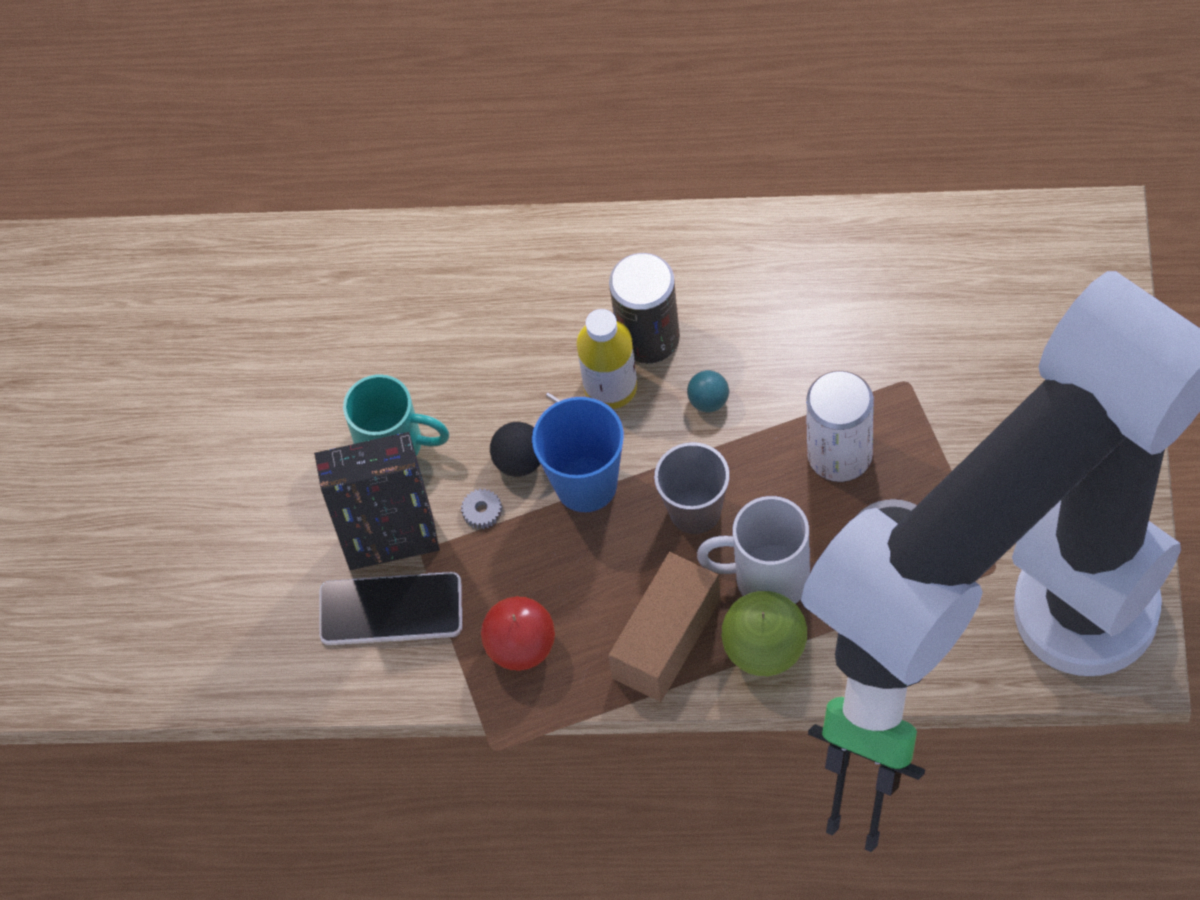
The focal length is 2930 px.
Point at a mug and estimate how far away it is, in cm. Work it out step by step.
Pixel: (387, 413)
Opposite edges: (343, 404), (442, 423)
Apparent size = √((442 - 343)² + (423 - 404)²) = 101 px
Physical size ≈ 10.6 cm
Depth = focal length × physical size / apparent size = 2930 × 10.6 / 101 = 307.5 cm
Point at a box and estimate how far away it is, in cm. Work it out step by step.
Pixel: (377, 500)
Opposite edges: (329, 512), (425, 490)
Apparent size = √((425 - 329)² + (512 - 490)²) = 98 px
Physical size ≈ 9.6 cm
Depth = focal length × physical size / apparent size = 2930 × 9.6 / 98 = 287.0 cm
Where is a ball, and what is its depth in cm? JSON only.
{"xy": [708, 391], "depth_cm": 298.9}
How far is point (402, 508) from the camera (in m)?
2.877
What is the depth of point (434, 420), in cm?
296.5
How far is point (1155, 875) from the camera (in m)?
3.488
